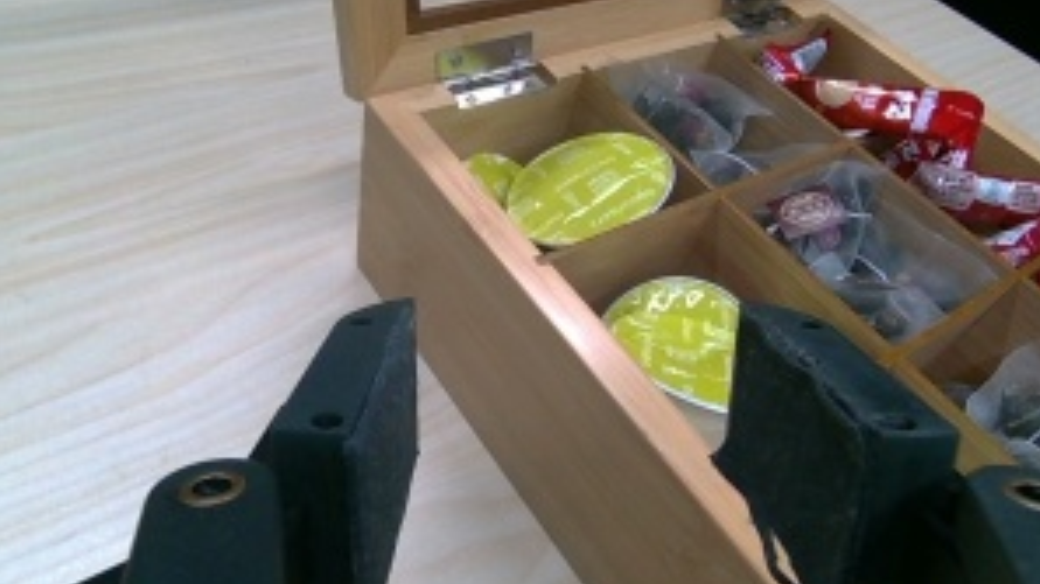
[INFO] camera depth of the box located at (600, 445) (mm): 190
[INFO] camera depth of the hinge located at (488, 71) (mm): 254
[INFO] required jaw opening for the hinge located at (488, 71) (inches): 0.8
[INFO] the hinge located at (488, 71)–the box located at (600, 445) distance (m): 0.135
